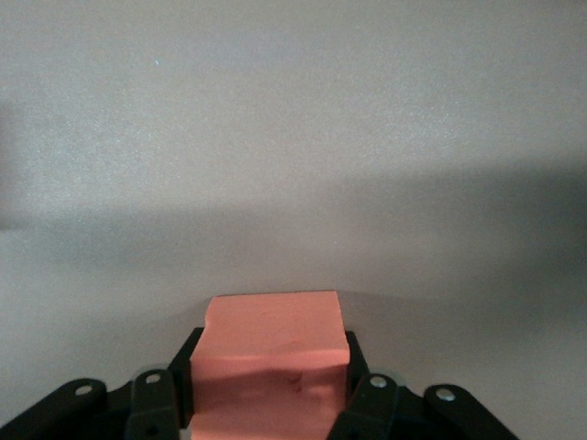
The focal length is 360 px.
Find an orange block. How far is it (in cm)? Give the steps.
Pixel: (270, 359)
Edges: (192, 365), (347, 365)
Size in pixels = 347 - 192 = 155 px
Actual size ~ 5.3 cm
Depth = focal length * actual size / size in pixels = 360 * 5.3 / 155 = 12.3 cm
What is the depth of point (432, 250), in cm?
17.6
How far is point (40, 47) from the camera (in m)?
0.163
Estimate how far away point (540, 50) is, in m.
0.162
